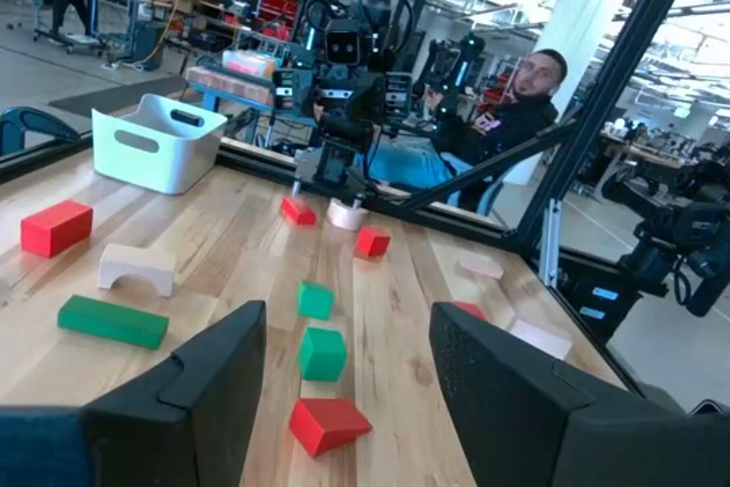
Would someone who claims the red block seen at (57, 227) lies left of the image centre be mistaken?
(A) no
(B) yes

A

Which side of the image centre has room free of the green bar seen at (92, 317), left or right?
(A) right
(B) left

A

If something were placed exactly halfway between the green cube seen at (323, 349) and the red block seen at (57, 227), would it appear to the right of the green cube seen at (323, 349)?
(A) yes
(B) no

B

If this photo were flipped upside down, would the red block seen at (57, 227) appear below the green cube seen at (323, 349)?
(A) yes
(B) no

A

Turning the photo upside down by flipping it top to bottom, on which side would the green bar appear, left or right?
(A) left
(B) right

A

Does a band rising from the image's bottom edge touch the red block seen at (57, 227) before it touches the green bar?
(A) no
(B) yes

A

